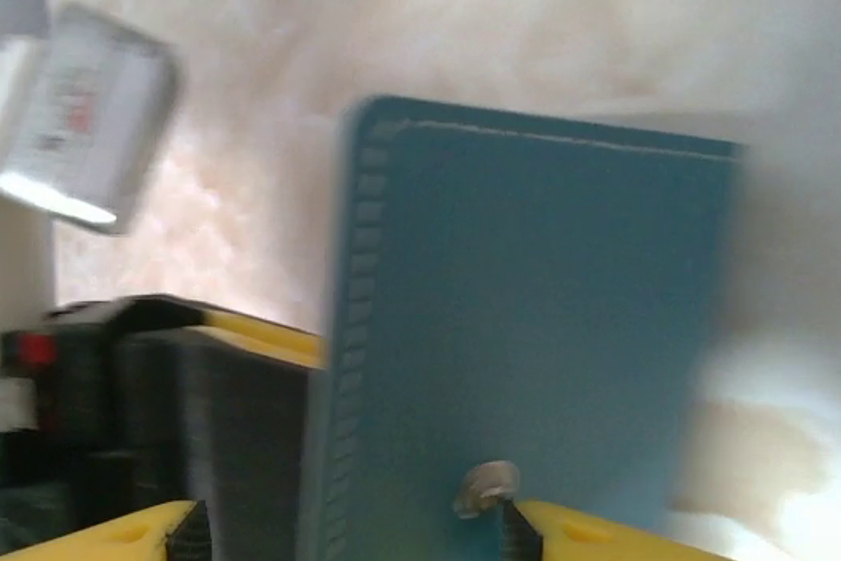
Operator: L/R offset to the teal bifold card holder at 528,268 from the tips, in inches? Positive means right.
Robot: 1.0
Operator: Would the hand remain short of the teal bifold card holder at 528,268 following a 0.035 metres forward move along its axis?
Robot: no
